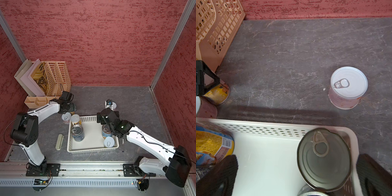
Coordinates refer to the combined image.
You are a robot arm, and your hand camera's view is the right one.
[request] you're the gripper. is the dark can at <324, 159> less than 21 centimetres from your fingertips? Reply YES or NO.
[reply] YES
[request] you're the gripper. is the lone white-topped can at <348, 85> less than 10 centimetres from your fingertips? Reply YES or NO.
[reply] NO
